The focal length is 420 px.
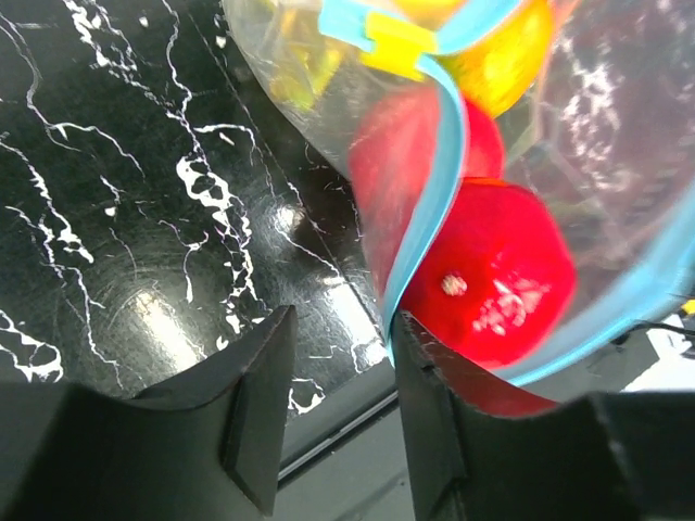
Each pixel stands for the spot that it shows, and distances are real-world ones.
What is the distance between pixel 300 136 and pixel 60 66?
15.6 centimetres

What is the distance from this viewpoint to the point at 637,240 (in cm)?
37.8

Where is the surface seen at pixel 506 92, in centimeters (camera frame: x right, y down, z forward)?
(8.3, -9.1, 22.2)

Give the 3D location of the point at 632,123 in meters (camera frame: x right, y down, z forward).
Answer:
(0.248, -0.124, 0.366)

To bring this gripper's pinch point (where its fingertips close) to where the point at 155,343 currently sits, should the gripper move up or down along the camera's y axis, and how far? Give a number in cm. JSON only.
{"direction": "down", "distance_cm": 3.6}

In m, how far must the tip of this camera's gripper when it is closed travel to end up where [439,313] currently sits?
0.03

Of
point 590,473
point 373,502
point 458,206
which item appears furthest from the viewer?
point 373,502

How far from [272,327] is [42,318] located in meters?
0.24

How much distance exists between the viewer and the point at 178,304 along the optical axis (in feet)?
0.96

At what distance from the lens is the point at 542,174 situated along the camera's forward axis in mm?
350

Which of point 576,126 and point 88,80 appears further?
point 576,126

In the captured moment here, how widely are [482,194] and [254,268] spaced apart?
19.4 centimetres

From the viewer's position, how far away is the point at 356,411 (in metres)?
0.34

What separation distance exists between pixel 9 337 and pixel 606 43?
1.648 ft

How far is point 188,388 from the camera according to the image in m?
0.08

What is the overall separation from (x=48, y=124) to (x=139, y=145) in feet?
0.18

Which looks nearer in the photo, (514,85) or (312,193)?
(514,85)

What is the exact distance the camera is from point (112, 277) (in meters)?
0.28

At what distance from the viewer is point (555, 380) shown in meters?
0.37

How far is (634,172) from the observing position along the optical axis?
37.2cm

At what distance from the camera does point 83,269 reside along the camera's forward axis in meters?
0.28

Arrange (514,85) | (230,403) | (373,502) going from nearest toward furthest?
(230,403), (514,85), (373,502)

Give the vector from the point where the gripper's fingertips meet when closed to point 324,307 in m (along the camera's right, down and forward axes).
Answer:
(-0.017, 0.013, 0.168)

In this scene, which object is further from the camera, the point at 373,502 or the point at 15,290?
the point at 373,502

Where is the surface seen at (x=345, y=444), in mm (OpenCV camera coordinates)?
(-3, 141, 331)

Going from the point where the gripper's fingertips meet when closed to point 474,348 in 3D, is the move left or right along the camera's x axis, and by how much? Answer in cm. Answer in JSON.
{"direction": "right", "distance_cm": 4.4}

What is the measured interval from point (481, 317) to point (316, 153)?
20.4 cm
